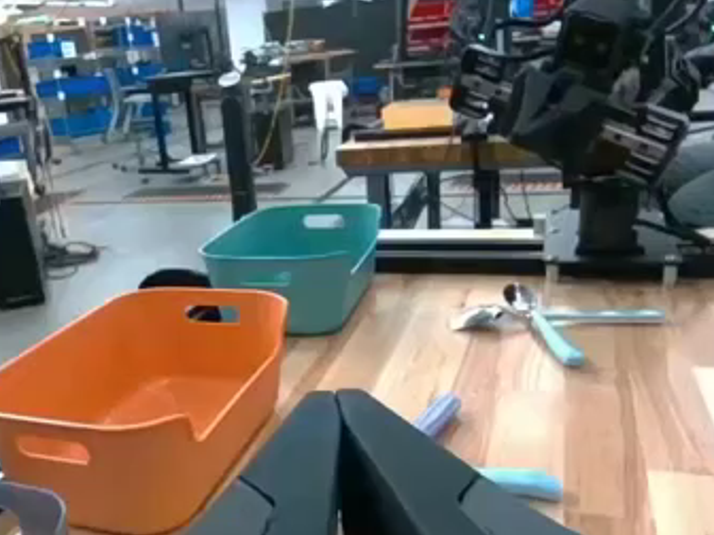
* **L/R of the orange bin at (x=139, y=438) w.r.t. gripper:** left
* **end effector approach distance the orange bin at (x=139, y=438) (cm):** 20.7
